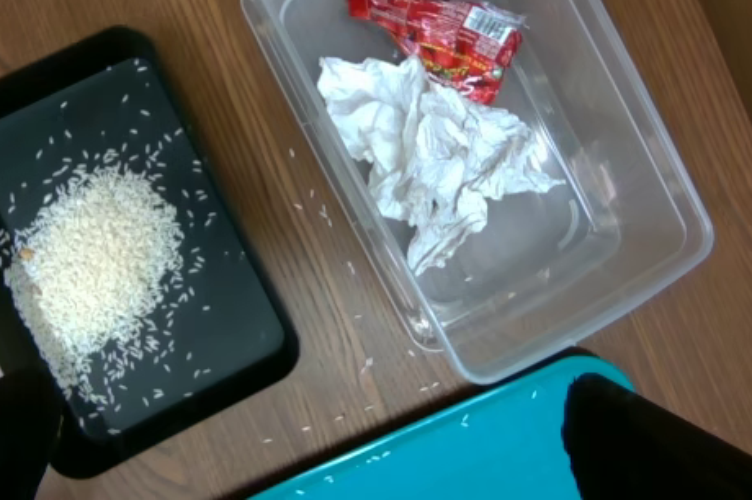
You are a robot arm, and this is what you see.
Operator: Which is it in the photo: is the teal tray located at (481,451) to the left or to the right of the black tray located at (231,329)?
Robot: Right
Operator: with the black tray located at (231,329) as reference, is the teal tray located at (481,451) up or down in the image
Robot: Down
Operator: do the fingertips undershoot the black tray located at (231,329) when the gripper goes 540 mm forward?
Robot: No
